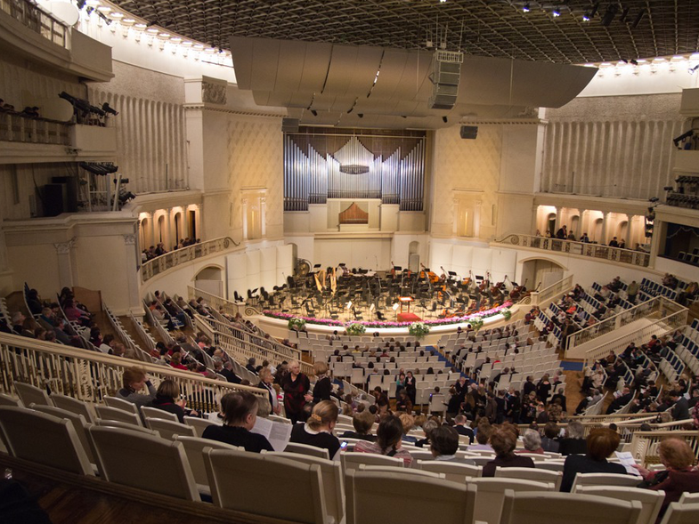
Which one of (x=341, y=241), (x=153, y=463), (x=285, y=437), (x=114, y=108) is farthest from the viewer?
(x=341, y=241)

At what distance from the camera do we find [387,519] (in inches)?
109

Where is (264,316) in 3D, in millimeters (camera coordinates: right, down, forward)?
(-3241, 2082, 22144)

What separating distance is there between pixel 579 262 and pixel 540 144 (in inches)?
257

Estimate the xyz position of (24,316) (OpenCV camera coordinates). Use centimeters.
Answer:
(-623, 104, 1111)

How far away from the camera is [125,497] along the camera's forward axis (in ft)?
10.3

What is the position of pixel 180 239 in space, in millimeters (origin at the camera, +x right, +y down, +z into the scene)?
(-7043, -928, 24084)

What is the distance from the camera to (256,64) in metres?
15.3

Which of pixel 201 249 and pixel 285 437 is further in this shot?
pixel 201 249

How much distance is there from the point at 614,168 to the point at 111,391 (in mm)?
25243

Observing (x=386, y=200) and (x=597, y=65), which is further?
(x=386, y=200)

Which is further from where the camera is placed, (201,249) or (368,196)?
(368,196)

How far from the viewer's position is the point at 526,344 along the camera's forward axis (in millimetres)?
17706

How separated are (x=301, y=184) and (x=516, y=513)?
94.7ft

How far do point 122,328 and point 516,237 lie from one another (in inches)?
809

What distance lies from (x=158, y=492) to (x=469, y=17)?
1903cm

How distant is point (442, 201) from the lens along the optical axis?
31.2 m

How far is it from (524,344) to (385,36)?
1299 cm

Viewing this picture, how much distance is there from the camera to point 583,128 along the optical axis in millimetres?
27655

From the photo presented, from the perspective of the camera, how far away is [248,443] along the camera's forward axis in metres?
3.87

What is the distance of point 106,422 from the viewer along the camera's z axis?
3939 mm

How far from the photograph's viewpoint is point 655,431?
761 centimetres

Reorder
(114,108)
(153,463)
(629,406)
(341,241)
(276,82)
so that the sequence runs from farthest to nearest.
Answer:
(341,241) → (114,108) → (276,82) → (629,406) → (153,463)
